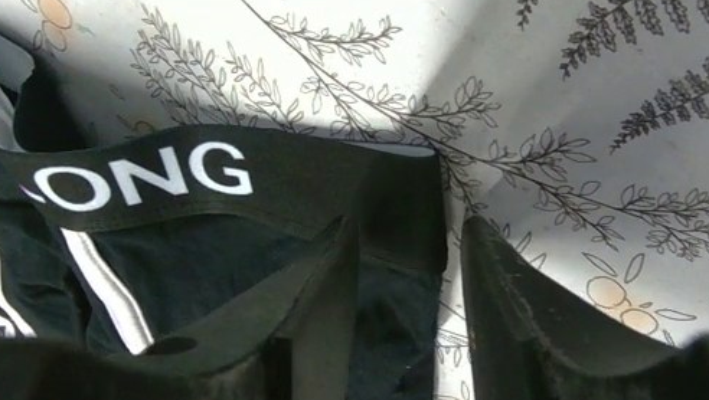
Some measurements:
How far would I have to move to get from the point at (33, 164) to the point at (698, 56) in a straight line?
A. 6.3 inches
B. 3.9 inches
A
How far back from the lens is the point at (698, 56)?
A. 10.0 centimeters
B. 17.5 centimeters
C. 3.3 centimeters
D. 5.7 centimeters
A
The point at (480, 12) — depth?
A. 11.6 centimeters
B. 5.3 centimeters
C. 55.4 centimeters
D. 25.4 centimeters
A
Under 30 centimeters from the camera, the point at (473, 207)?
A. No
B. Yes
B
